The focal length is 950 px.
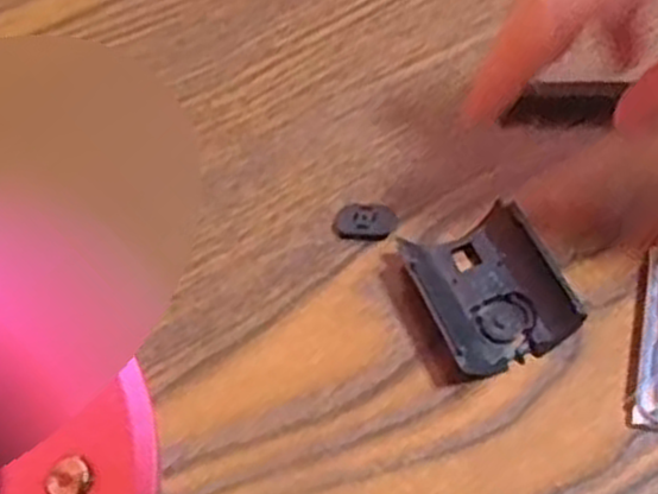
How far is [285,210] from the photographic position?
0.27m

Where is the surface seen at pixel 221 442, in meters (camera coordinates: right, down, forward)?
(-0.026, 0.047, 0.231)

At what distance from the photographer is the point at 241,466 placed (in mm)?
228

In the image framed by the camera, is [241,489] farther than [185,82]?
No

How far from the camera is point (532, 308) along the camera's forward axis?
239mm

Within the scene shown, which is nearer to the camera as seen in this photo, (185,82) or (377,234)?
(377,234)

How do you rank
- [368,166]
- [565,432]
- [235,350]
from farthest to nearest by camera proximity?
[368,166], [235,350], [565,432]

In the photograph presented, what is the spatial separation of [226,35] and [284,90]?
0.114 feet

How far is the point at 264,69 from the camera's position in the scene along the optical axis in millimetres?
306

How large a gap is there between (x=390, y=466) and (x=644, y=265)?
0.09 metres

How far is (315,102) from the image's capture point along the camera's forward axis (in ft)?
0.97

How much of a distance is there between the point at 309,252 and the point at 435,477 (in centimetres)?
7.3

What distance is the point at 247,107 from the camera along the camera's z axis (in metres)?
0.30

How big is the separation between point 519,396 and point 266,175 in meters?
0.10

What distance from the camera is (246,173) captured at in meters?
0.28

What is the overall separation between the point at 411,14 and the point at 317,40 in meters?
0.03

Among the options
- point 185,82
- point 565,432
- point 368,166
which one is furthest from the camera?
point 185,82

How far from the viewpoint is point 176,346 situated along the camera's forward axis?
0.814ft

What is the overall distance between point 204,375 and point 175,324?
0.02 metres

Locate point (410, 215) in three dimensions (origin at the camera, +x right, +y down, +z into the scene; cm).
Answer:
(2.3, -0.9, 26.5)

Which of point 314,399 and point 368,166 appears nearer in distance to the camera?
point 314,399

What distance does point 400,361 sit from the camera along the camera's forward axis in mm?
238

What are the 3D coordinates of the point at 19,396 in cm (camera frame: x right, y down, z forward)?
(-4.2, 2.0, 13.2)
